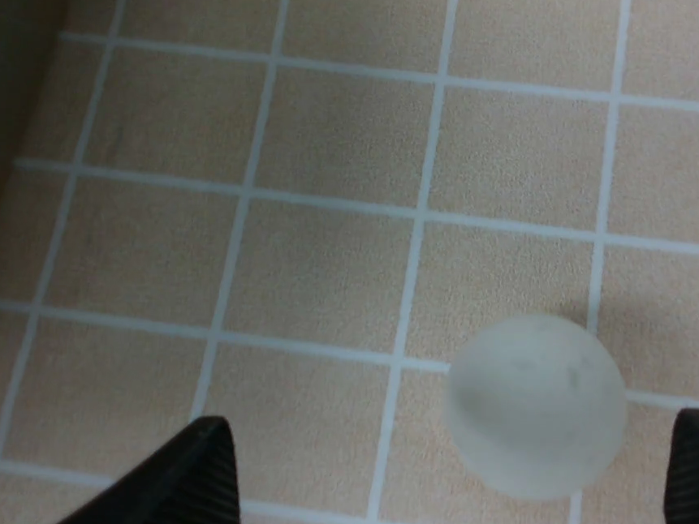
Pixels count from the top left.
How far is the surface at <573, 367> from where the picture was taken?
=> approximately 5.7 inches
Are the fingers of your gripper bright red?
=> No, the gripper's fingers are black.
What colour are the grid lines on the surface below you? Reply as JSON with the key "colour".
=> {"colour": "white"}
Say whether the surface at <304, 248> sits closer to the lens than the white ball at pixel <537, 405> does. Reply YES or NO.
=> NO
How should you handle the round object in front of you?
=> Centre the fingers on either side of it and close gently so it doesn't roll or slip away.
